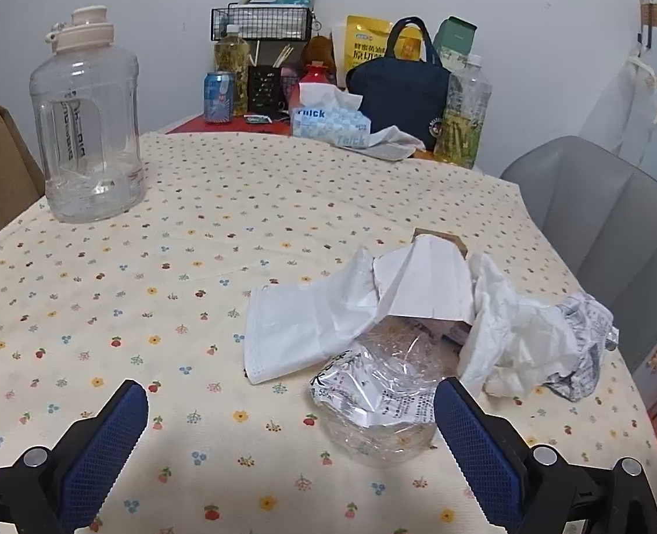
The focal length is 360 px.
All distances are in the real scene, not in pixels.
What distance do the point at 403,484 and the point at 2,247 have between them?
0.398 meters

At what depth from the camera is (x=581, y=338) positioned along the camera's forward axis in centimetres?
19.8

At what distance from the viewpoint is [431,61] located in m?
0.685

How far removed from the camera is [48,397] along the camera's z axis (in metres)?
0.147

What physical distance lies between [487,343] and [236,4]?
1040 mm

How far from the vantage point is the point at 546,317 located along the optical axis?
0.578 feet

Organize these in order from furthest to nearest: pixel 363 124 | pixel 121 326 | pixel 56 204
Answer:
pixel 363 124 > pixel 56 204 > pixel 121 326

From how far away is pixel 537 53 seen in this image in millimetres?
834

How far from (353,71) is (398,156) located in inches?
9.71

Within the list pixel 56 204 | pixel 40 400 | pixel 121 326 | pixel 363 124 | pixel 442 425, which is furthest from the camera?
pixel 363 124

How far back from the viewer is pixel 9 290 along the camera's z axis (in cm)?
20.6

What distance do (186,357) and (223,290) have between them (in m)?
0.068

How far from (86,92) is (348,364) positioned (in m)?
0.319

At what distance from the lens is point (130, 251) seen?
27.5cm

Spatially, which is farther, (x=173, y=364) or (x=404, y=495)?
(x=173, y=364)

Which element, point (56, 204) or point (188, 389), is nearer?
point (188, 389)

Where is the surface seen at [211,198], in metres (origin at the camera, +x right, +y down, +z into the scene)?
(-0.128, -0.077, 0.377)

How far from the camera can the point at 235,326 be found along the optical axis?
227 millimetres

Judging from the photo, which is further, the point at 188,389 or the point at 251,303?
the point at 251,303

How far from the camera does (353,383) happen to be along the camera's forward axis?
178mm

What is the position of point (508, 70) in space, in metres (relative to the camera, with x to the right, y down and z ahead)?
(0.572, -0.605, 0.881)

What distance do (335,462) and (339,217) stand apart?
0.877 feet

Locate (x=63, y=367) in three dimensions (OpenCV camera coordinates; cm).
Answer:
(-16.0, 6.1, 16.7)
